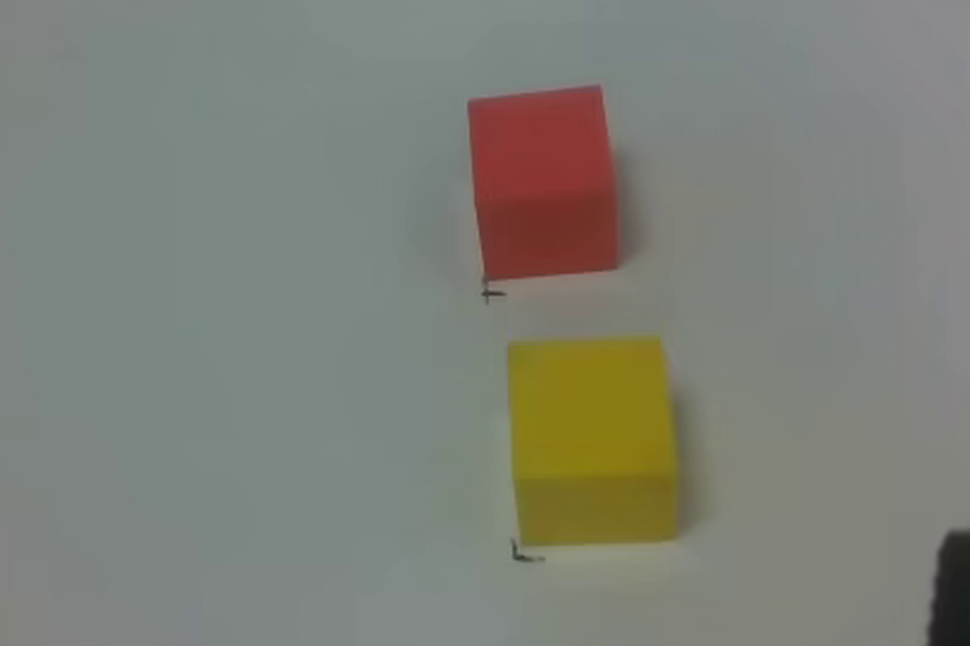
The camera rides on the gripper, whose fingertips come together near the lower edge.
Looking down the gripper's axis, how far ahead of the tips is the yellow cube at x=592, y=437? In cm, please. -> Approx. 21.3 centimeters.
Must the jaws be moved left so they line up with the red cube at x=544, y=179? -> No.
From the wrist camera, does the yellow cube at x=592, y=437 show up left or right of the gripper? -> Right.
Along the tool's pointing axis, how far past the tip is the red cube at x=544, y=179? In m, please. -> Approx. 0.286 meters.
